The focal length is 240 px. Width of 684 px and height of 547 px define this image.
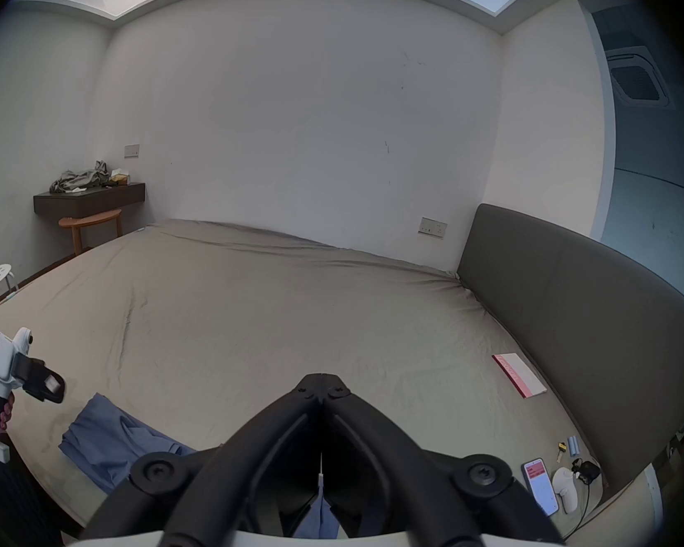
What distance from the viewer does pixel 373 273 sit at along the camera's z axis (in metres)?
1.154

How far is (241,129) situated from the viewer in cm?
114.5

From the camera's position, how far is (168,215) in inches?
52.40

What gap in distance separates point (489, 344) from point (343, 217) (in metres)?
1.013

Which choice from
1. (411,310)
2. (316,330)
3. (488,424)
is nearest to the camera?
(488,424)

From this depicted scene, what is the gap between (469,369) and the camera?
618 mm

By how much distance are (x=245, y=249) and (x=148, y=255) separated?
1.553 feet

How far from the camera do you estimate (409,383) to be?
53.4cm

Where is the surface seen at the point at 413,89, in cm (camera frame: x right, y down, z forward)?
(44.1, -107.1, 106.6)

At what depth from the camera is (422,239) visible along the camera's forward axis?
1416 mm

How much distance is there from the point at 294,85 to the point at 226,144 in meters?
0.544

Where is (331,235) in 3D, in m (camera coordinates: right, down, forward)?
(-0.065, -0.231, 1.406)

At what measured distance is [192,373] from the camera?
40.2cm

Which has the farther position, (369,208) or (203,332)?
(369,208)

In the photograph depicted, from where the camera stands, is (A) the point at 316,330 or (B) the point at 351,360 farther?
(A) the point at 316,330

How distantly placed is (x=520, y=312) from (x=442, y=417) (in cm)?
67.6

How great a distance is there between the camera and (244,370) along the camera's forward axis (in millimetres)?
459

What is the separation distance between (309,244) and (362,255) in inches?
12.39

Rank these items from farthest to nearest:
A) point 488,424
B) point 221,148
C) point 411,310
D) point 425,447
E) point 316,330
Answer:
point 221,148
point 411,310
point 316,330
point 488,424
point 425,447

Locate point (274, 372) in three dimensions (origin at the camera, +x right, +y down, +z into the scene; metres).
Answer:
(-0.148, 0.220, 0.479)

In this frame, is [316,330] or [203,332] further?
[316,330]

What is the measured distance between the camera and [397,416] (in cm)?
43.7

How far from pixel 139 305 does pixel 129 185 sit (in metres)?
1.220
